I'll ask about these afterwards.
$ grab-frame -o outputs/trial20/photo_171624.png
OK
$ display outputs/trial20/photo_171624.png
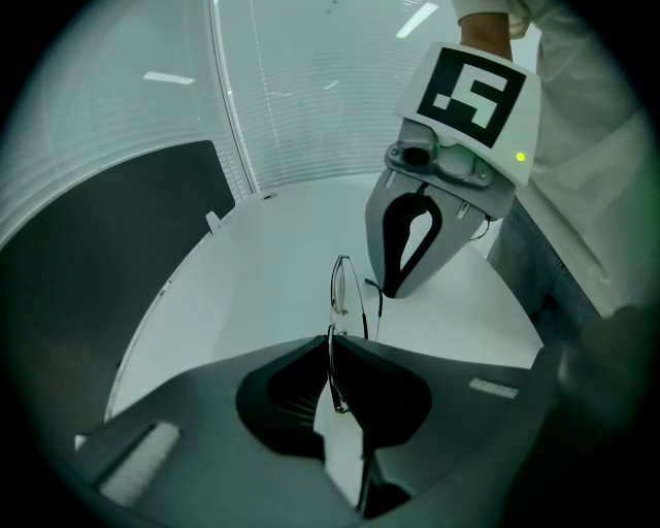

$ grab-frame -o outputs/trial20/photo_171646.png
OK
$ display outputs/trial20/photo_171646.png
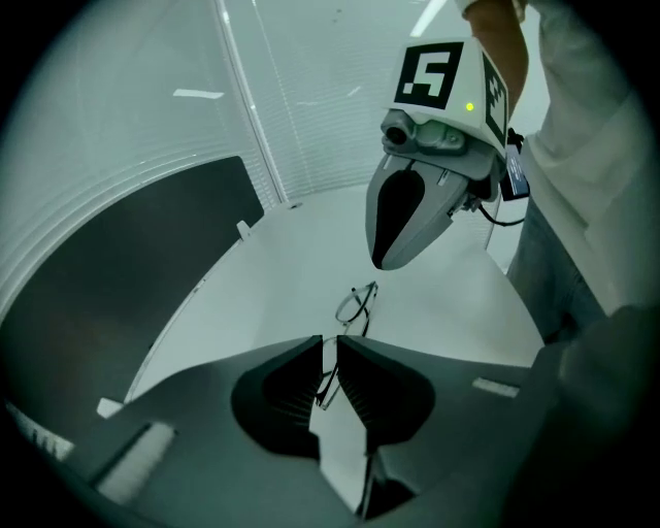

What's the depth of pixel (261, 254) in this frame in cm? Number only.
37.3
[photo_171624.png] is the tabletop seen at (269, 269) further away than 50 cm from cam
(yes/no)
No.
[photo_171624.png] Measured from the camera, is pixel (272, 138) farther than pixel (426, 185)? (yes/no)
Yes.
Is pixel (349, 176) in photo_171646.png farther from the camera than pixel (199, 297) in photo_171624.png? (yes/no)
Yes.
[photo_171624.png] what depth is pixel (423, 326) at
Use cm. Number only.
14.5
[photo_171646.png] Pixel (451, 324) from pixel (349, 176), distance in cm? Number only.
68.8
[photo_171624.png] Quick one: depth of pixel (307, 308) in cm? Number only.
18.2
